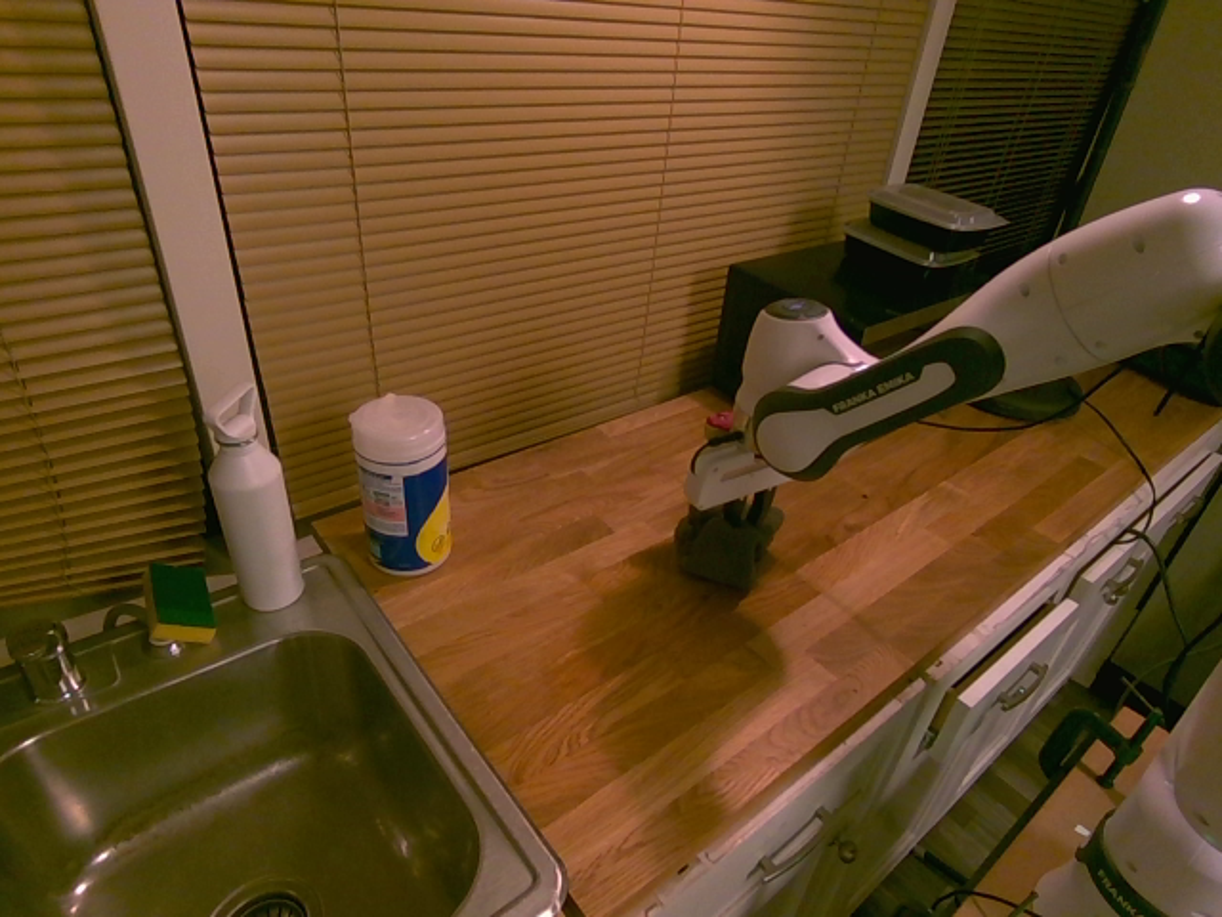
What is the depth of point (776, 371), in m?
0.83
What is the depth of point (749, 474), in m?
0.94
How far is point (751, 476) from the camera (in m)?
0.95
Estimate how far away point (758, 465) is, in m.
0.94
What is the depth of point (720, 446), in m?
0.91
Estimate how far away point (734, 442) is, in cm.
91.4
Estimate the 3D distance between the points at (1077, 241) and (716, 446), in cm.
42.5
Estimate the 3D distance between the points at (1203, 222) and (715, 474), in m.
0.51
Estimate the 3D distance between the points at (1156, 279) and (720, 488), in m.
0.49
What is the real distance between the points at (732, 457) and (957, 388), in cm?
31.3
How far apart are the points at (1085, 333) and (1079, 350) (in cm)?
1.9
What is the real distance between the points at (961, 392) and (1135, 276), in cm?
14.4
